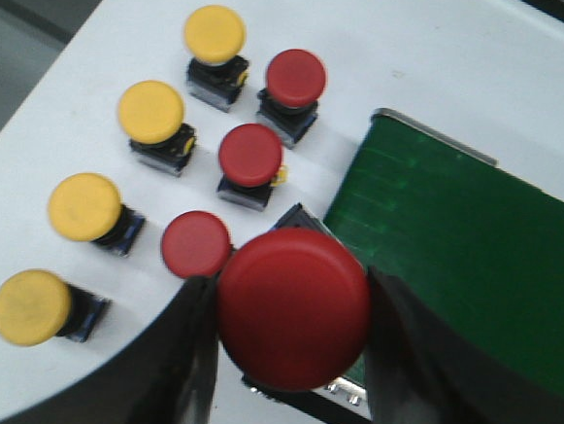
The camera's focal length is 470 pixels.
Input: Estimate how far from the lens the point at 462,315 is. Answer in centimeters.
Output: 27.1 centimeters
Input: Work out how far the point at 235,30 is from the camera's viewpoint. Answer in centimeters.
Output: 29.1 centimeters
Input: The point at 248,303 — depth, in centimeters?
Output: 11.4 centimeters
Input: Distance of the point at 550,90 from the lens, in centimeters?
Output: 38.5 centimeters
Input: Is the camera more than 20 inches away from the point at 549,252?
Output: No
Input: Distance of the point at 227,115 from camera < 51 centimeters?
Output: Yes
